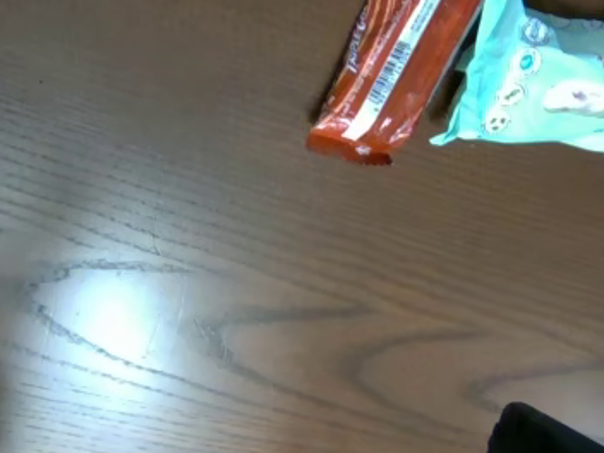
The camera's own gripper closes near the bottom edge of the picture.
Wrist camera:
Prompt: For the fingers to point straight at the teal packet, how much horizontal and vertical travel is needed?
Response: 16.4 centimeters to the right / 2.4 centimeters up

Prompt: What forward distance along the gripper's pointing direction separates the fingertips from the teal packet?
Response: 19.5 centimeters

